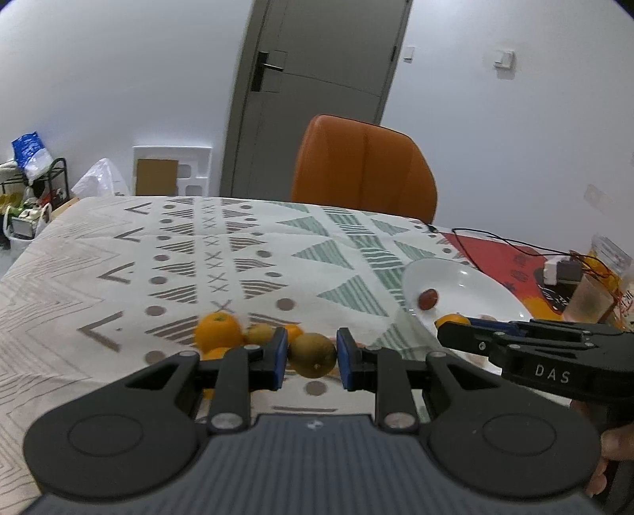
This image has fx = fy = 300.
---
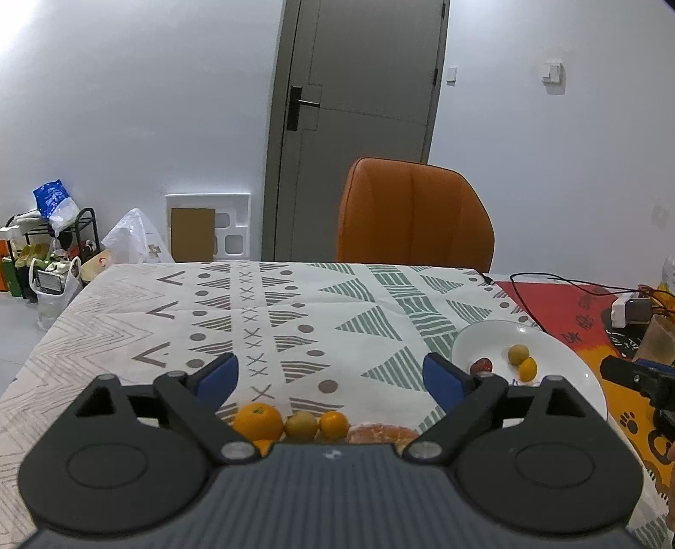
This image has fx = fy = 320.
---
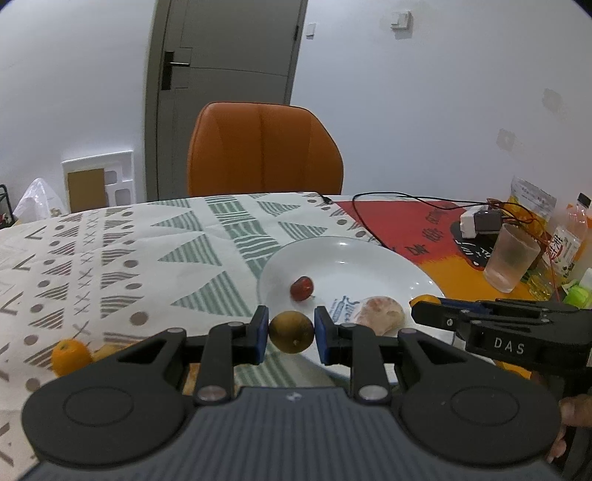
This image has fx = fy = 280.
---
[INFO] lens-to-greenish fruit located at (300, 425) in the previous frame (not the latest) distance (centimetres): 23.6
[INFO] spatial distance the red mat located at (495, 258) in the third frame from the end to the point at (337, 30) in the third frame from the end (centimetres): 151.1
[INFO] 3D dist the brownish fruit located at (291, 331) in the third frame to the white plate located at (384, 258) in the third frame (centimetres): 24.6
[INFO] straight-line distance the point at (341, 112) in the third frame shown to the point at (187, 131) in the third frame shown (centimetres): 89.0
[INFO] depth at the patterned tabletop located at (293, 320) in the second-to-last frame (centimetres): 38.3
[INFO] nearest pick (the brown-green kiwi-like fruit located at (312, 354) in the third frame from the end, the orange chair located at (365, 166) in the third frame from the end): brown-green kiwi-like fruit
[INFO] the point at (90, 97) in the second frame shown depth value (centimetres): 112.2
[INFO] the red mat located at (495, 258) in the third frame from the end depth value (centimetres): 58.0
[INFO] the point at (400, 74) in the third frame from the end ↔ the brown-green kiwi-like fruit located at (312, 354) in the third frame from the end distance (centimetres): 183.6
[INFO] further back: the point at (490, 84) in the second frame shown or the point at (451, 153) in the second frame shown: point at (451, 153) in the second frame shown
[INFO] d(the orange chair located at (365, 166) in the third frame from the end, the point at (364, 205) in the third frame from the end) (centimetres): 11.7
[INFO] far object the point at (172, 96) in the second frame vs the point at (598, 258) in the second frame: point at (172, 96) in the second frame
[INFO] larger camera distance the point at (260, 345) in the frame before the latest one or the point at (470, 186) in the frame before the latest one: point at (470, 186) in the frame before the latest one
